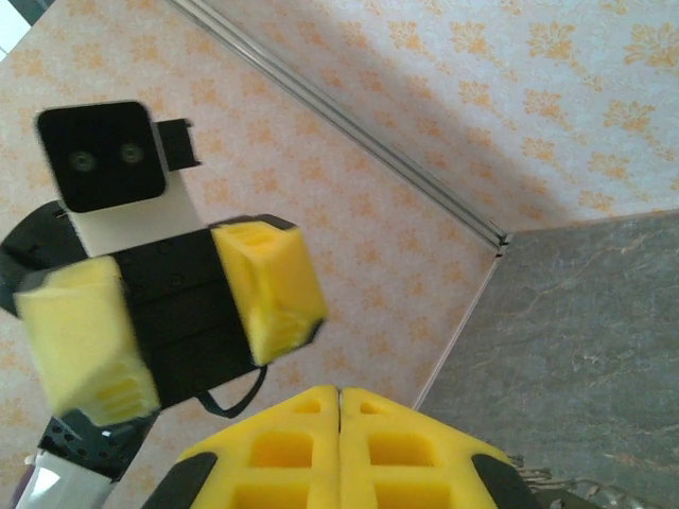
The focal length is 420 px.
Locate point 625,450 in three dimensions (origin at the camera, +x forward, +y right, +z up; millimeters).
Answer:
(411, 282, -200)

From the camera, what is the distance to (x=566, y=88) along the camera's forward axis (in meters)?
0.47

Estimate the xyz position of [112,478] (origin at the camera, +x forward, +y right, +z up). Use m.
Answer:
(0.286, -0.161, -0.159)

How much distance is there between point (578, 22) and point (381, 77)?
31.0 centimetres

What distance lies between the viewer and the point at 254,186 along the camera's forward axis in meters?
0.78

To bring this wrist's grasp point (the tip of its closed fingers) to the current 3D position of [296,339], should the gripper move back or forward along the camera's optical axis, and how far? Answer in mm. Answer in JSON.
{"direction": "forward", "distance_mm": 59}

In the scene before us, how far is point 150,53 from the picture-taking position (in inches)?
29.03

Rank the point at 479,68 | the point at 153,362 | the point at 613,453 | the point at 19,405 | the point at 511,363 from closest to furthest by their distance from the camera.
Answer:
the point at 153,362 < the point at 613,453 < the point at 479,68 < the point at 511,363 < the point at 19,405

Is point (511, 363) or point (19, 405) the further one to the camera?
point (19, 405)

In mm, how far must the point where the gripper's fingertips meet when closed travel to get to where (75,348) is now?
71

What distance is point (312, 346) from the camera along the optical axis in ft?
2.66

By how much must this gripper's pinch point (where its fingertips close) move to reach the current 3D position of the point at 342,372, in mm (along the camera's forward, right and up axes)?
(734, -4, -208)

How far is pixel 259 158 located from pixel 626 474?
701 mm

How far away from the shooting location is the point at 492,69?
1.667 feet

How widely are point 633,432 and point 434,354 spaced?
477mm

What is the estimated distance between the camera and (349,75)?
0.69 meters

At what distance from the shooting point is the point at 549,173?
0.62 metres

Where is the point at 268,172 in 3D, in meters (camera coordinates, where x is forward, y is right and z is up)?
(0.790, -0.142, 0.150)

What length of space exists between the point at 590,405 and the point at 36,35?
3.248 ft

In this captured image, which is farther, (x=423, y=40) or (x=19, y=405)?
(x=19, y=405)

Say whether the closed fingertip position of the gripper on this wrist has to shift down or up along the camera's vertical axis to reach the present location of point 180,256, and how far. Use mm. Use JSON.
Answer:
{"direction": "up", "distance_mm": 33}

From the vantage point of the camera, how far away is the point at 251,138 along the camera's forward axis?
782 millimetres

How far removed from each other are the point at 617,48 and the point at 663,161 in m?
0.17

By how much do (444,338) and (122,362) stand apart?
84.1cm

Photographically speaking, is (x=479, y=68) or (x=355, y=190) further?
(x=355, y=190)

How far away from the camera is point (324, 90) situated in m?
0.79

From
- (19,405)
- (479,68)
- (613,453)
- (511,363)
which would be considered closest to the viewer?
(613,453)
